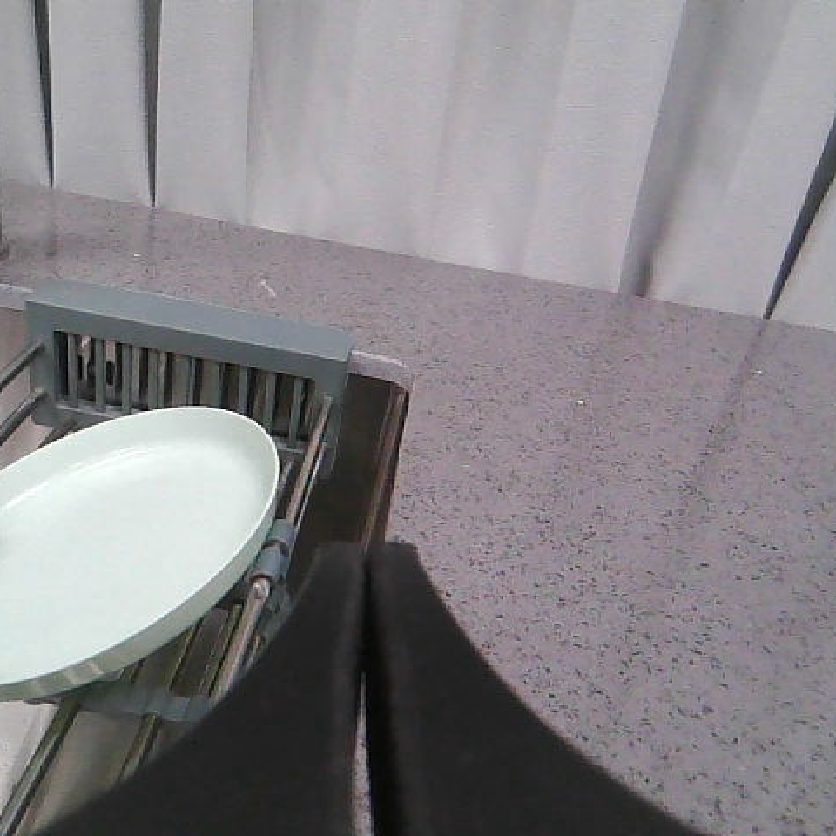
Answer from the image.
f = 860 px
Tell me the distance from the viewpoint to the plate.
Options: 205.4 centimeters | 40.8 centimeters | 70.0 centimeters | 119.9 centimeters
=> 40.8 centimeters
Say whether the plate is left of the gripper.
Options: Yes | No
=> Yes
